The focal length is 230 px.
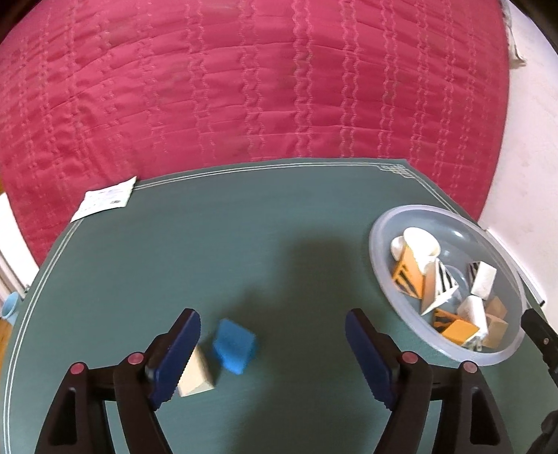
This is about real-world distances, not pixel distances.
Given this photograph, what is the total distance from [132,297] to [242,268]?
0.415ft

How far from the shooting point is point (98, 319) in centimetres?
17.1

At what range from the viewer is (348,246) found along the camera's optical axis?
10.20 inches

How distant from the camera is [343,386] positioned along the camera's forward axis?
5.30 inches

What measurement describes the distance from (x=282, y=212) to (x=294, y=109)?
0.801 ft

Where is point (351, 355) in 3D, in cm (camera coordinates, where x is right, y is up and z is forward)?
(5.9, -10.1, 15.5)

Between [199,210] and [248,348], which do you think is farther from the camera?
[199,210]

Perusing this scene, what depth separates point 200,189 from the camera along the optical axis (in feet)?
1.231

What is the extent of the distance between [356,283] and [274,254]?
94 mm

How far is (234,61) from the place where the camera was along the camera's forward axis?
1.131ft

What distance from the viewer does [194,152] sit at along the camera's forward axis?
1.410 feet

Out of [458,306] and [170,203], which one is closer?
[458,306]

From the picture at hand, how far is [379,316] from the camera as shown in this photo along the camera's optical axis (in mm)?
183

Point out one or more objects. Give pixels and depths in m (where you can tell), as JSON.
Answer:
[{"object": "clear plastic bowl", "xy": [384, 226]}, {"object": "paper slip", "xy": [106, 202], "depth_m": 0.357}, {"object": "red quilted bed", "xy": [236, 81], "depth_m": 0.369}, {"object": "green mat", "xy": [199, 248], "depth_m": 0.257}, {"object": "blue block", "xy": [234, 346], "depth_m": 0.147}, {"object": "cream wedge block", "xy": [196, 375], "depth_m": 0.126}]

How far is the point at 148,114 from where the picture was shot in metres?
0.366

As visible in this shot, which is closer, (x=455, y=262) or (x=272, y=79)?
(x=455, y=262)

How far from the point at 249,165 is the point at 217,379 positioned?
1.277 ft

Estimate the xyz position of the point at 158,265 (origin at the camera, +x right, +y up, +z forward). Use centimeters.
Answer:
(-14.0, -4.2, 23.6)
